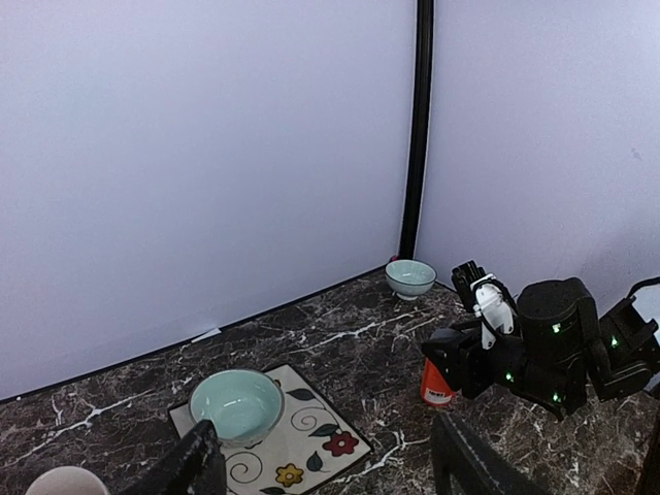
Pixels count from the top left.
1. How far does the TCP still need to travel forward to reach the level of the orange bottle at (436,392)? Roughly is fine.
10 inches.
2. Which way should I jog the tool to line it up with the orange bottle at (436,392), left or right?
Right, no doubt.
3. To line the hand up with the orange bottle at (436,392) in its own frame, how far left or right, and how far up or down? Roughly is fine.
Move the gripper 6 inches right and 11 inches down.
